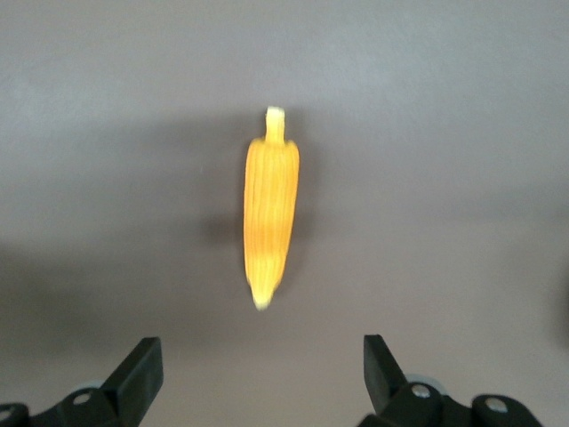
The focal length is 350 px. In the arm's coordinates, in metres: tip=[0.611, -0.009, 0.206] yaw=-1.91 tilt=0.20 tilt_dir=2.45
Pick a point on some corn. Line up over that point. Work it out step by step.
Corn: pixel (269, 209)
Spot straight below the gripper: (286, 220)
Error right in the image ≈ -0.015 m
Error up in the image ≈ 0.013 m
Image right, in the arm's axes = (cos(yaw), sin(yaw)) = (cos(-1.91), sin(-1.91)) = (-0.333, -0.943)
Image up, in the arm's axes = (-sin(yaw), cos(yaw)) = (0.943, -0.333)
Move = error right · image right + error up · image up = -0.015 · (-0.333, -0.943) + 0.013 · (0.943, -0.333) = (0.017, 0.010) m
Target = tip + move = (0.611, -0.009) + (0.017, 0.010) = (0.628, 0.001) m
Length of the move = √(0.017² + 0.010²) = 0.01972 m
Lined up before the move (within 0.02 m)? 0.01972 < 0.02, so yes
